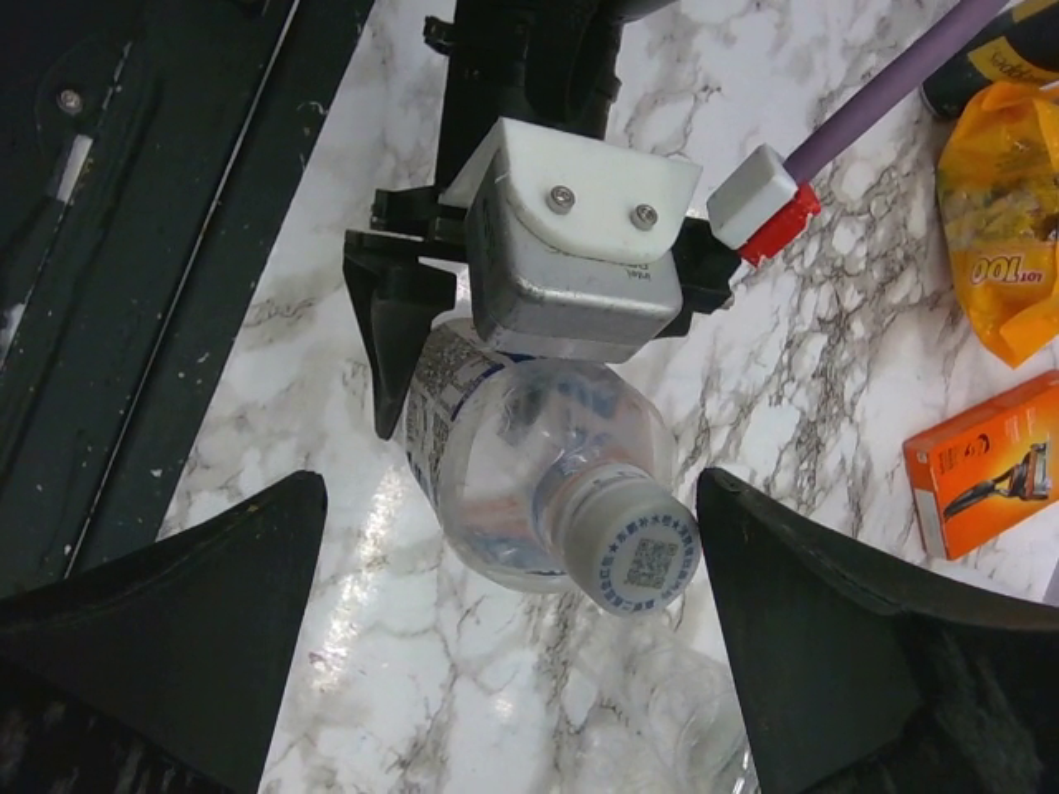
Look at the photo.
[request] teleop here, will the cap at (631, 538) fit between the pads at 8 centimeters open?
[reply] Yes
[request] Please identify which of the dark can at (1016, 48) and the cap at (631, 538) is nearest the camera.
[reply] The cap
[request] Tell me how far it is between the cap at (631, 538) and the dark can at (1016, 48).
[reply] 47.9 centimeters
